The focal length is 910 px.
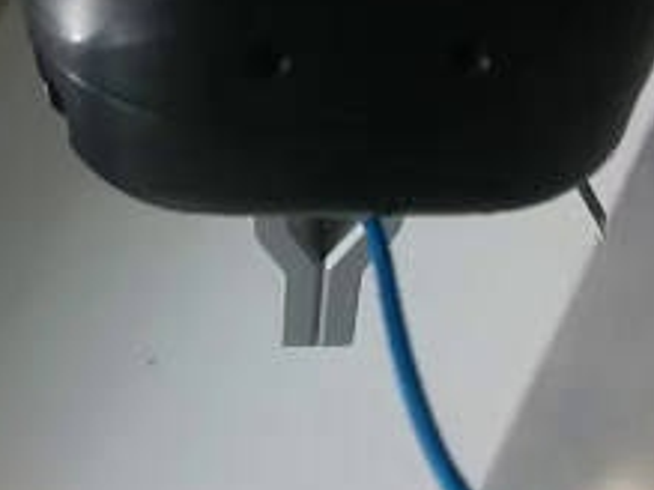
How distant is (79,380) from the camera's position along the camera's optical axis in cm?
139.5

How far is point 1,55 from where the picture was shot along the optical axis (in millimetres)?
2176

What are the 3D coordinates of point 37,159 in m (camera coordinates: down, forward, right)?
(-0.176, 1.831, -0.593)

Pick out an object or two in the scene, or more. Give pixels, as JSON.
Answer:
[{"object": "cable", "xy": [416, 416]}]

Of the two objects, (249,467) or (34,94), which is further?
(34,94)

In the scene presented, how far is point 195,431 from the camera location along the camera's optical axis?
1.215 meters

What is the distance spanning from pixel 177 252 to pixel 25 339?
0.328 meters

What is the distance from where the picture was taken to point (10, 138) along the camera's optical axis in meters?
1.932

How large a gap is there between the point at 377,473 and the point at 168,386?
0.381 meters

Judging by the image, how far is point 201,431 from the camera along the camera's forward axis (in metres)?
1.209

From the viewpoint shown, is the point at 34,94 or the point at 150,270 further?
the point at 34,94

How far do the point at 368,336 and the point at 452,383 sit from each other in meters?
0.159

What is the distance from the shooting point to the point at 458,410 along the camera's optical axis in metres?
1.006

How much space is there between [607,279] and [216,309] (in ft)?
3.548

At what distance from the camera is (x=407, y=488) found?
3.315 ft

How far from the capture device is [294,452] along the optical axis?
1.115m

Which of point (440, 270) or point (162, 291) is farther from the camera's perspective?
point (162, 291)

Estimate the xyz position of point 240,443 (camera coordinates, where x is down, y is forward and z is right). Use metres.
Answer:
(0.259, 1.165, -0.112)
